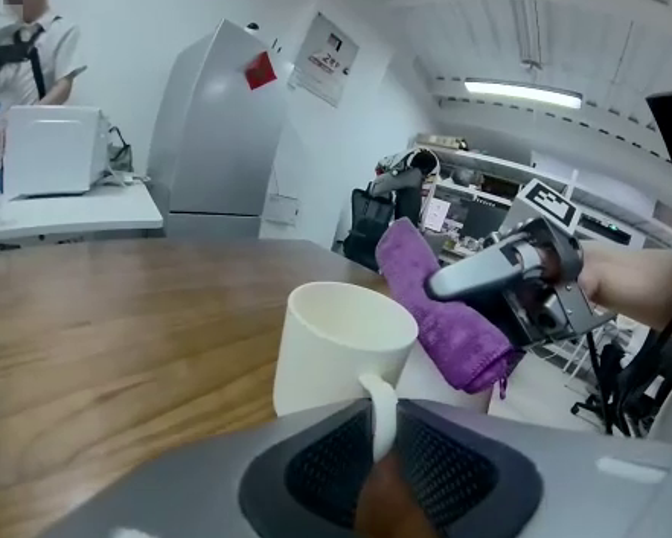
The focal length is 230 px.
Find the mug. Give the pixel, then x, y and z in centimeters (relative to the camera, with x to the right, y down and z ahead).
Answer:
[342, 349], at (0.2, 4.0, 11.0)

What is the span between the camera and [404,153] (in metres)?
1.137

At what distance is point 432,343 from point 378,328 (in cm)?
4.5

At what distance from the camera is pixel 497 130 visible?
2534mm

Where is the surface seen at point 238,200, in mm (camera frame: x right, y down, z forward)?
(-527, -368, 1211)

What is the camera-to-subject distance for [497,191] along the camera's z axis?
8.751ft

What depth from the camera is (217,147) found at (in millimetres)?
995

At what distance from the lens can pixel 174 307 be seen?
25.7 cm

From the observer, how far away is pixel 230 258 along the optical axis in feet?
1.458

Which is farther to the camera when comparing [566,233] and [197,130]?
[197,130]

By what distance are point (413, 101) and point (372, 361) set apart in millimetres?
3415

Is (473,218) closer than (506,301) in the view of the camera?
No

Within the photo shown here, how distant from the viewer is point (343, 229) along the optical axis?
2528mm

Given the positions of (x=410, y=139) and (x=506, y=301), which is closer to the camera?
(x=506, y=301)

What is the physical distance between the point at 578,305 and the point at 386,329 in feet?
0.589

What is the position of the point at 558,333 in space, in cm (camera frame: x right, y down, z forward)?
(19.8, 5.6, 14.3)

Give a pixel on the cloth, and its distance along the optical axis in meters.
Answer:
(439, 305), 0.160 meters

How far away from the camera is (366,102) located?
1929 mm

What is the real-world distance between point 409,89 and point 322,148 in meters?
1.647
